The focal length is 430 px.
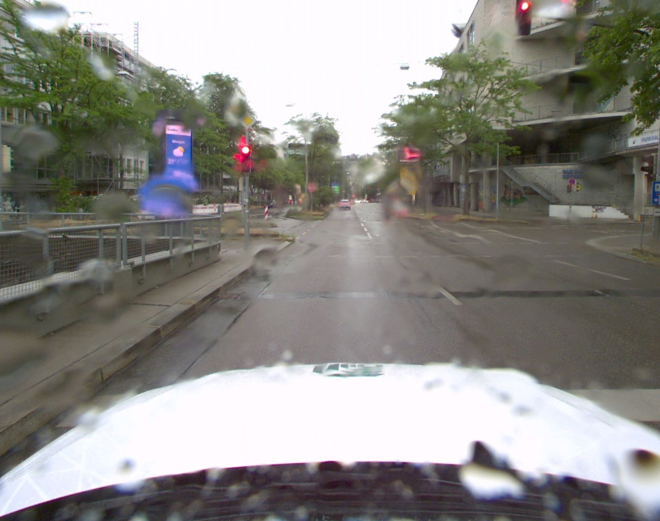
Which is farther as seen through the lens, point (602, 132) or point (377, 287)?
point (602, 132)

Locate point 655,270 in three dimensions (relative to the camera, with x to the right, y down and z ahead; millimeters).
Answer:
(7203, 202, 9355)

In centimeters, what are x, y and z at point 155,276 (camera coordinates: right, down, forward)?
(-290, 23, 734)

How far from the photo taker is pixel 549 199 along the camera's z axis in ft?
129

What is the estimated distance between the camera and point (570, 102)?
38676 mm

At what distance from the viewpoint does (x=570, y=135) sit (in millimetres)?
44821

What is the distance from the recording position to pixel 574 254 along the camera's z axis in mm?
12173

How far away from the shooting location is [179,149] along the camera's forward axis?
16703 mm

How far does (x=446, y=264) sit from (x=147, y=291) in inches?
273

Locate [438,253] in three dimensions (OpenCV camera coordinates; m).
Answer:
(3.32, -0.24, 12.97)

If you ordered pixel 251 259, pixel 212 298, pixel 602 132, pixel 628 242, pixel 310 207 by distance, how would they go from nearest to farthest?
pixel 212 298, pixel 251 259, pixel 628 242, pixel 602 132, pixel 310 207

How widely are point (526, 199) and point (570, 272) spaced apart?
116ft

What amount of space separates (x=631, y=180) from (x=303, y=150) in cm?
3238

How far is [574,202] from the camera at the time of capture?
116 ft

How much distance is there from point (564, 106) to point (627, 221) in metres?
14.7

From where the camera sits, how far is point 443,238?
18.5 metres

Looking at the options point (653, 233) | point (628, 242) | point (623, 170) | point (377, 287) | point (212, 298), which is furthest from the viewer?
point (623, 170)

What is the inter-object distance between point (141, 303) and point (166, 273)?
1502 mm

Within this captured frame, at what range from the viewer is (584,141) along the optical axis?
4172 centimetres

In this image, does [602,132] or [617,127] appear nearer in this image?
[617,127]

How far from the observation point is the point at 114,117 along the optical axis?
30669 mm

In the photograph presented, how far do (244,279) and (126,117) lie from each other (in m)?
25.2

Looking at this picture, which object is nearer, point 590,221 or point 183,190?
point 183,190
